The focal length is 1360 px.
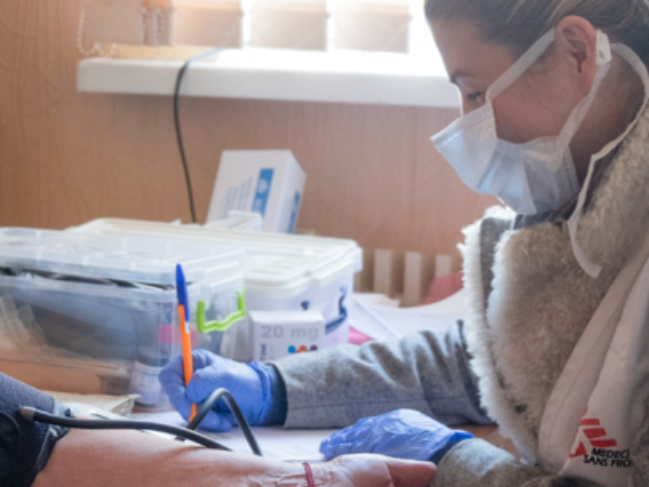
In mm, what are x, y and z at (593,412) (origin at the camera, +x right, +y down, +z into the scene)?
(254, 161, 1318)

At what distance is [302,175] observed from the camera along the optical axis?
2463mm

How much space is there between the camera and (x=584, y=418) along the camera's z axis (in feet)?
4.34

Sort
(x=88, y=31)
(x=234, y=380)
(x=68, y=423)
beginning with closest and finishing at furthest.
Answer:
(x=68, y=423) < (x=234, y=380) < (x=88, y=31)

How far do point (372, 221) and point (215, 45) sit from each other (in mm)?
426

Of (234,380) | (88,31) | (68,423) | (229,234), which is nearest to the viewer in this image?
(68,423)

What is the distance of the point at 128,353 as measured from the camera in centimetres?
172

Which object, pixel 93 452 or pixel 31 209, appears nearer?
pixel 93 452

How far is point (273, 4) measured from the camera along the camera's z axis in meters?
2.41

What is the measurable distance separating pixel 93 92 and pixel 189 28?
264mm

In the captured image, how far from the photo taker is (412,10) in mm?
2349

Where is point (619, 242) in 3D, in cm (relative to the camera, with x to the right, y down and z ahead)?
(28, 0, 134)

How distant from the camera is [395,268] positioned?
249cm

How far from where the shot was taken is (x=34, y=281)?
175 cm

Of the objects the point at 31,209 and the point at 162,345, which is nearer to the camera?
the point at 162,345

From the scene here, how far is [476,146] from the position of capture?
1.47 meters

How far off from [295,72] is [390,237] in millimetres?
346

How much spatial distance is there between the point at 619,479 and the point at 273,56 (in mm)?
1423

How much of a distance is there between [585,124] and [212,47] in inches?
45.7

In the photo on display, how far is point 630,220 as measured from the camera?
1.33 metres

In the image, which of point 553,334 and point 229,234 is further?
point 229,234

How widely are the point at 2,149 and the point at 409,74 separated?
86cm

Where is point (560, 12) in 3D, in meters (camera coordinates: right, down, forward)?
(0.23, -0.22, 1.37)
